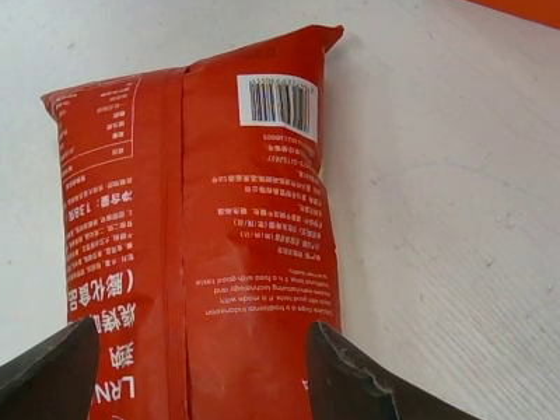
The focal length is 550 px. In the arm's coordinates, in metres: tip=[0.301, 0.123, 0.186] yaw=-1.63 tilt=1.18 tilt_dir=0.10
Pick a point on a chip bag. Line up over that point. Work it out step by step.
Chip bag: pixel (200, 251)
Where the gripper would land: (285, 367)
Error right in the picture ≈ -0.035 m
Error up in the picture ≈ 0.051 m
Picture right, in the arm's axes = (cos(yaw), sin(yaw)) = (cos(-1.63), sin(-1.63)) = (-0.059, -0.998)
Picture up, in the arm's axes = (-sin(yaw), cos(yaw)) = (0.998, -0.059)
Move = error right × picture right + error up × picture up = -0.035 × (-0.059, -0.998) + 0.051 × (0.998, -0.059) = (0.053, 0.032) m
Goal = tip + move = (0.301, 0.123) + (0.053, 0.032) = (0.354, 0.155) m
Distance to move = √(0.053² + 0.032²) = 0.062 m
Lined up before moving (within 0.02 m)? 0.062 ≥ 0.02, so no
